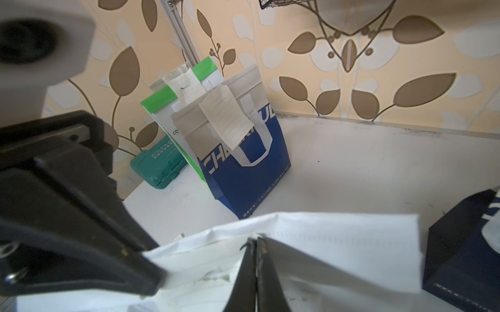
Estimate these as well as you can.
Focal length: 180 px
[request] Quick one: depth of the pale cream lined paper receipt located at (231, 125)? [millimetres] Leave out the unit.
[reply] 343
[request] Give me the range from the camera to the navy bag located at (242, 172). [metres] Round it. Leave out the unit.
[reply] 0.38
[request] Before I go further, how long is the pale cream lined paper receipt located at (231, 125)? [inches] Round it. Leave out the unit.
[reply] 4
